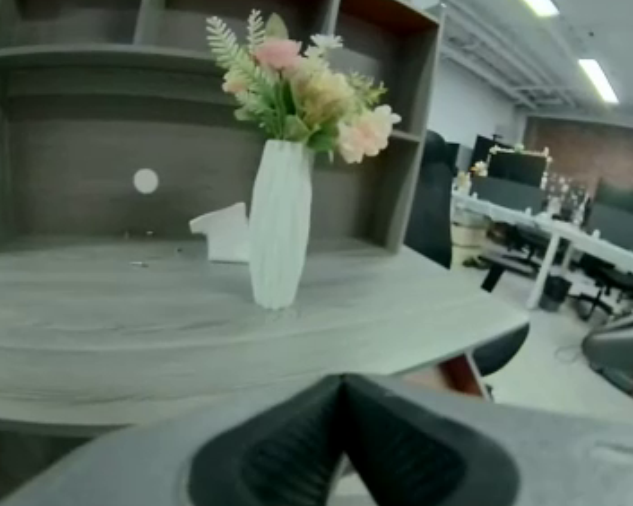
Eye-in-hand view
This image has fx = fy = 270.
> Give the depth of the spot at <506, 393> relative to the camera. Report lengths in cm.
108.8 centimetres.
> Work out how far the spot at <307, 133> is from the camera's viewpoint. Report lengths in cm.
26.9 centimetres.
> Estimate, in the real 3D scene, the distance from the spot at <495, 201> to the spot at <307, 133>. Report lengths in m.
2.646 metres.
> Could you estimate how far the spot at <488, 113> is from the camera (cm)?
378.3 centimetres.
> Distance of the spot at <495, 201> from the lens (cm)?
225.2 centimetres.
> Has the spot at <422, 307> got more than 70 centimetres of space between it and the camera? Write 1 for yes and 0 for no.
0
